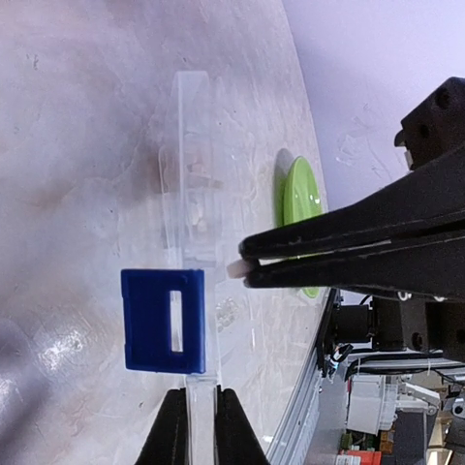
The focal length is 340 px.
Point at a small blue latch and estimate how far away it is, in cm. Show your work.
Pixel: (146, 288)
Opposite edges: (125, 322), (204, 320)
Apparent size = √((204 - 125)² + (322 - 320)²) = 79 px
Physical size ≈ 1.8 cm
Distance from the camera = focal length × physical size / apparent size = 340 × 1.8 / 79 = 7.7 cm
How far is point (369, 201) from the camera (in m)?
0.086
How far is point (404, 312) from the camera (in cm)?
12.8
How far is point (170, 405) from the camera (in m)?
0.081
